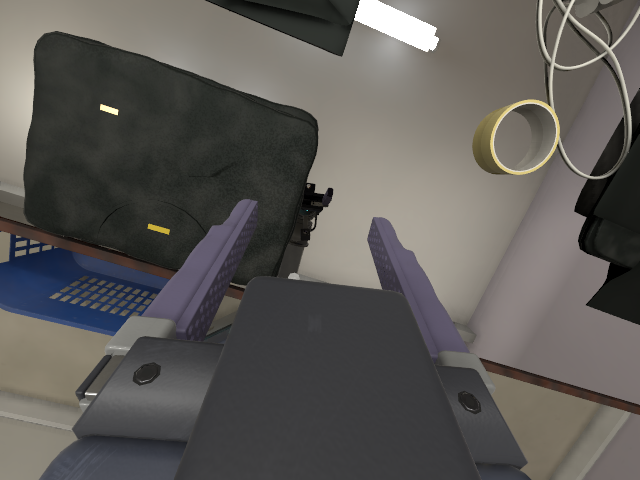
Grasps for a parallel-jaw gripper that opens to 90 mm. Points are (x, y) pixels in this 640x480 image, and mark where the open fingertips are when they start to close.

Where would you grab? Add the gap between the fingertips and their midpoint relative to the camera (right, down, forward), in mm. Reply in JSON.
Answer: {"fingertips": [[515, 160], [515, 182]], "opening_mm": 28, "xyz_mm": [252, -88, 342]}

